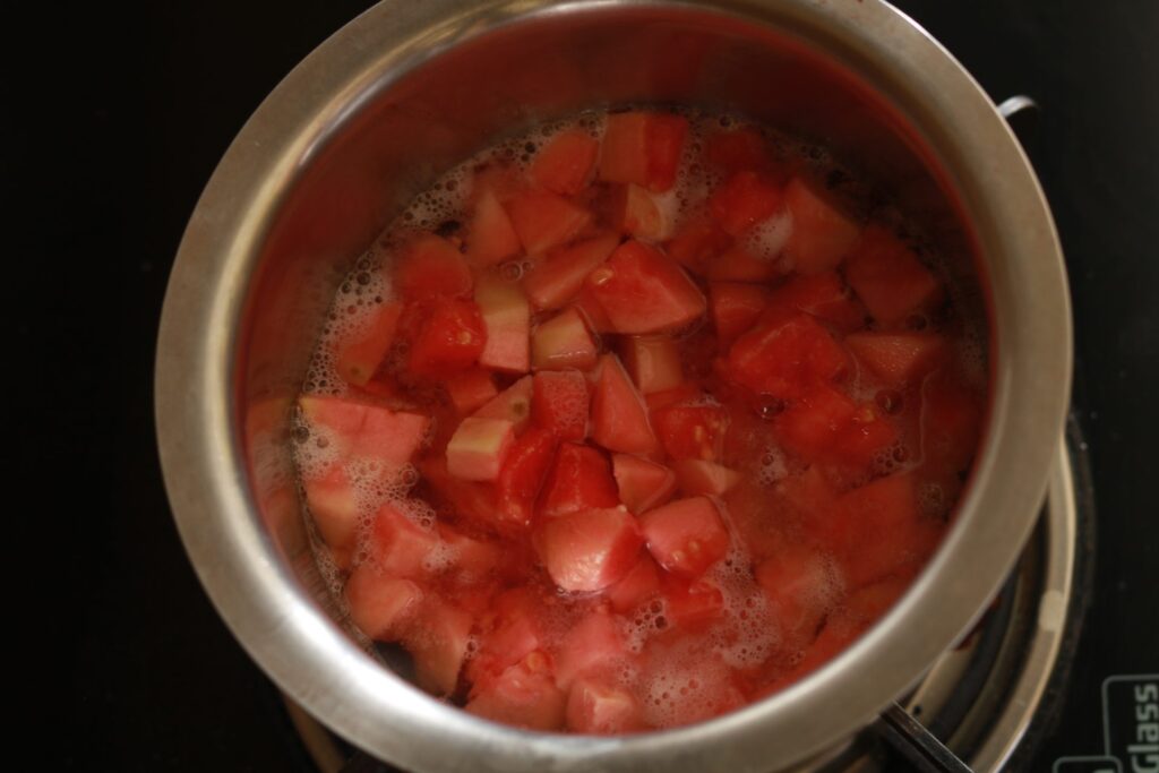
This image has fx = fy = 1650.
**Does the spot at pixel (737, 251) fall at a range of less than 540mm from the camera? Return a boolean.**
True

**Is the spot at pixel (191, 346) further away from the camera than the spot at pixel (354, 533)? Return a boolean.**
False

**Say the depth of the pink fruit piece located at (589, 547). (Unit: mm)**
360mm

**Let me check the distance from the pink fruit piece located at (589, 547) to the spot at pixel (1052, 597). (Unit: mm)**
107mm

**what is distance of the spot at pixel (1052, 597) to the camera
(Unit: mm)**
375mm

**How long would a straight line from the spot at pixel (191, 346) to the spot at pixel (737, 251) be? (Unit: mm)**
131mm

